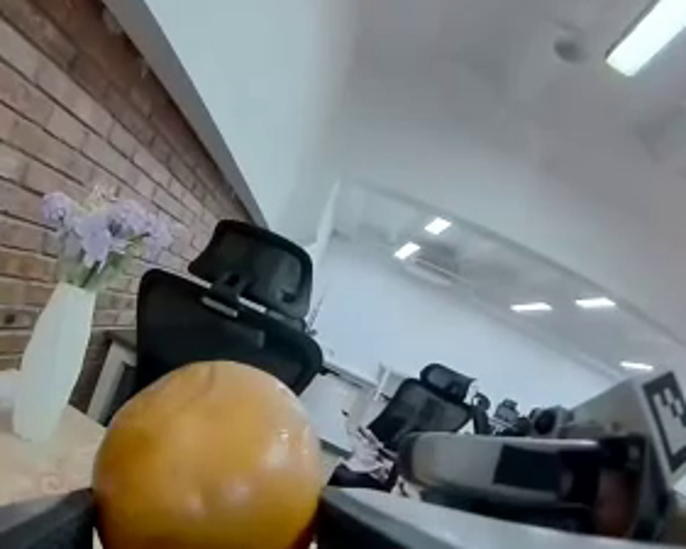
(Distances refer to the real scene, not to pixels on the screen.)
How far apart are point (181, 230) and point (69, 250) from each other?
1014 mm

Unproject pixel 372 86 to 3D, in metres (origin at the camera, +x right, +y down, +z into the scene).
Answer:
(0.301, -1.535, 3.024)

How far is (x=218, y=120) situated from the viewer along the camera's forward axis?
0.98m

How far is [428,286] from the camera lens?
5726 millimetres

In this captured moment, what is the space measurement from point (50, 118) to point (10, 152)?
10.9 cm

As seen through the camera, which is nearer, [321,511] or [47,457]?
[321,511]

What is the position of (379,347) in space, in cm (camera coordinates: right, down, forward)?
(56.5, 107.7, 562.1)

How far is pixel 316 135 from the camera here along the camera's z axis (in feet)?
8.42

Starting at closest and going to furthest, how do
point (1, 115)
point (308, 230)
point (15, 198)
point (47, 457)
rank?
point (47, 457) → point (1, 115) → point (15, 198) → point (308, 230)

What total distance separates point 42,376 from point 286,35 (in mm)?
1408

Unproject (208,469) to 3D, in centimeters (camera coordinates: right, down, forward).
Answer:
(-2.7, 4.3, 7.0)

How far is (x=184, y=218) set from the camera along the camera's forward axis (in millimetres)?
1275

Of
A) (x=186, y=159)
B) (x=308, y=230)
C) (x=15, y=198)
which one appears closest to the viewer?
(x=15, y=198)

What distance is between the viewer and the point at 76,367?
14.32 inches

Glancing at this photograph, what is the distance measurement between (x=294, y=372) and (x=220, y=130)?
0.72 m

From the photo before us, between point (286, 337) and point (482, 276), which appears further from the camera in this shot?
point (482, 276)

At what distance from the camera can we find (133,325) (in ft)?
3.72

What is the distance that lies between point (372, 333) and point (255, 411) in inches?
222.27

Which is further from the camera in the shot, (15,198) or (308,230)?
(308,230)

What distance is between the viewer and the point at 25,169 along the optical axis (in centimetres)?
49.9

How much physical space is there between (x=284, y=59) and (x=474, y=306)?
5.01m

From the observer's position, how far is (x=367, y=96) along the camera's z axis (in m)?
3.02

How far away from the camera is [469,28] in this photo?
2.48 m
